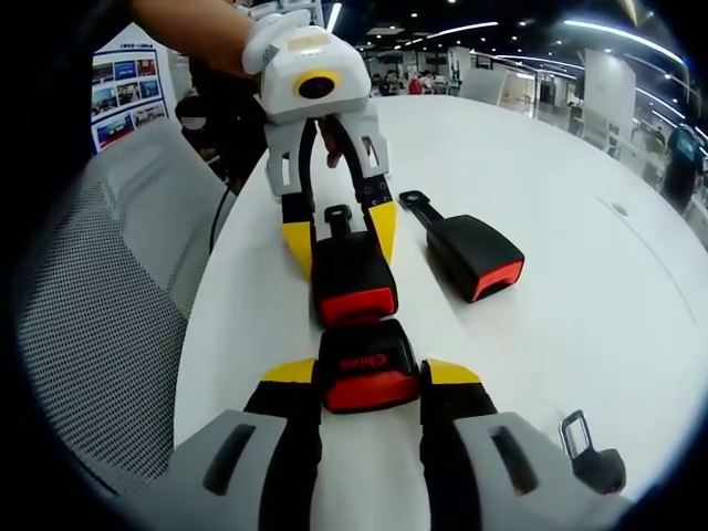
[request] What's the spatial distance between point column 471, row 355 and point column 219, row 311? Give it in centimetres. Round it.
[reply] 21
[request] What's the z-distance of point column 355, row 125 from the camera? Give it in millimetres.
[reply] 162
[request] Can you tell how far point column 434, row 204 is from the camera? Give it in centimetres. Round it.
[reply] 27
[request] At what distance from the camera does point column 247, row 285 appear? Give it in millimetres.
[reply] 203
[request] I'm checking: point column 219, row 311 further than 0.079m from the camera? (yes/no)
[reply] Yes.
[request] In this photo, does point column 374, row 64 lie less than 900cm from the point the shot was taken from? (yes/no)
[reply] Yes.
